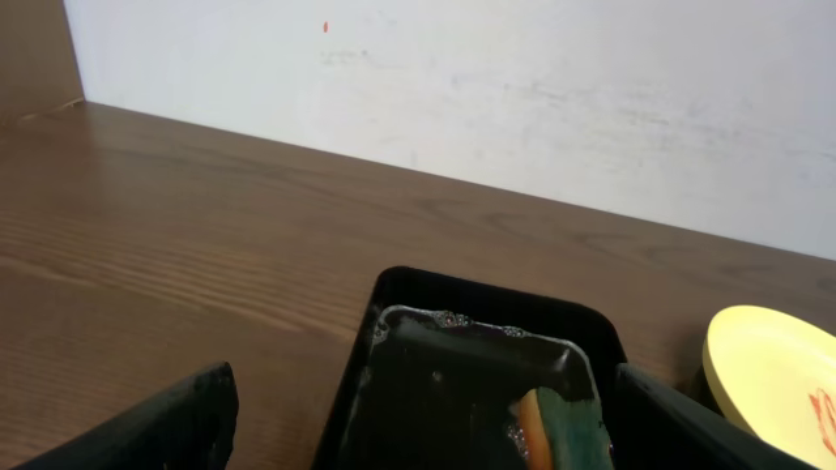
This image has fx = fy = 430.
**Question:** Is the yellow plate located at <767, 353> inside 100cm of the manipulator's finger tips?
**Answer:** Yes

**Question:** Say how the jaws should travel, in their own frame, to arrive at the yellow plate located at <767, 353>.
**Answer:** Right: 29.7cm; down: 17.6cm; forward: 20.9cm

